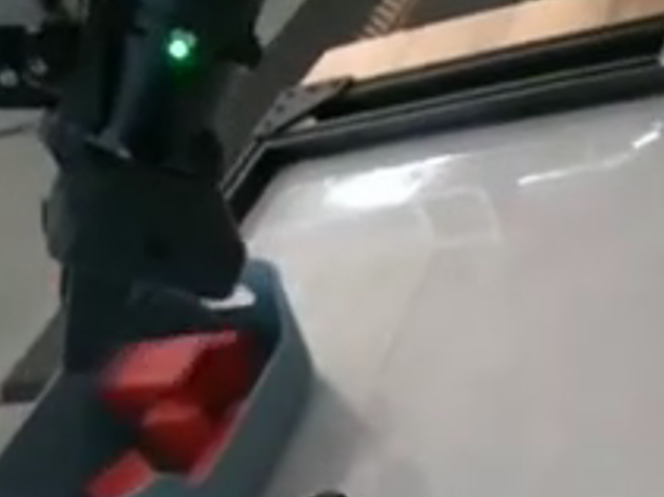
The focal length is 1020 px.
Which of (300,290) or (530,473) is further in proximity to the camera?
(300,290)

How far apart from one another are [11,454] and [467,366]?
8.32 inches

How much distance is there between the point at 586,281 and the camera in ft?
1.576

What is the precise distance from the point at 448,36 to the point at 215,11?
420 mm

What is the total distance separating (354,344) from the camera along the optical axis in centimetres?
52.7

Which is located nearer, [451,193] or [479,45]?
[451,193]

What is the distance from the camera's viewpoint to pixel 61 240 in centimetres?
37.8

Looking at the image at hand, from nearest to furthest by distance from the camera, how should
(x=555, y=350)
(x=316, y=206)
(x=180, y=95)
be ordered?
(x=180, y=95) → (x=555, y=350) → (x=316, y=206)

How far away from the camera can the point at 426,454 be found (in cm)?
43.7

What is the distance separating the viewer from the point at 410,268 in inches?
22.08

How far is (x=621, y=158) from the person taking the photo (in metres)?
0.551

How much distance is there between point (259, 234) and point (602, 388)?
12.05 inches

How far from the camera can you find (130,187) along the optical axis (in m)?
0.380

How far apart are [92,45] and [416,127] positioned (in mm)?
327

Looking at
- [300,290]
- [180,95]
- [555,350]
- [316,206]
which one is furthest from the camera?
[316,206]

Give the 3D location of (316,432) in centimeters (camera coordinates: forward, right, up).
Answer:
(48.4, -0.7, -8.8)

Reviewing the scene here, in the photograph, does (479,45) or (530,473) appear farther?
(479,45)

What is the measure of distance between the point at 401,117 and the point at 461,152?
0.209 feet

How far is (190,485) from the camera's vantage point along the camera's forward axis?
425mm

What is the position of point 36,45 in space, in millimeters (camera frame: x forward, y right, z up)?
(379, -100, 69)

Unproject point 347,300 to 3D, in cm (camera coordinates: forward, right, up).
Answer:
(56.3, 1.0, -2.9)

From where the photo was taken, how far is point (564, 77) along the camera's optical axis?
2.052 ft

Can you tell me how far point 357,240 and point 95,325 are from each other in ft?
0.715
